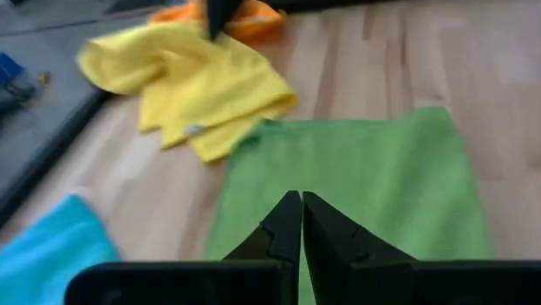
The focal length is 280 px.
Q1. Estimate the distance from the camera to the surface at 270,128.
A1. Approximately 301 millimeters.

Q2. Which one is farther, camera-wise: the surface at 122,23 or the surface at 36,96?
A2. The surface at 122,23.

Q3. Out of the surface at 162,166 and the surface at 510,190, which one is the farther away?
A3. The surface at 162,166.

Q4. Give me the depth of the surface at 140,99.
A4. Approximately 406 millimeters.

Q5. At what distance from the camera does the surface at 39,112 appear?
A5. Approximately 2364 millimeters.

Q6. Now find how far the surface at 162,166 is from the surface at 122,23.
A6. Approximately 3465 millimeters.

Q7. Distance between the surface at 140,99 and the surface at 39,112 please
A7. Approximately 2643 millimeters.

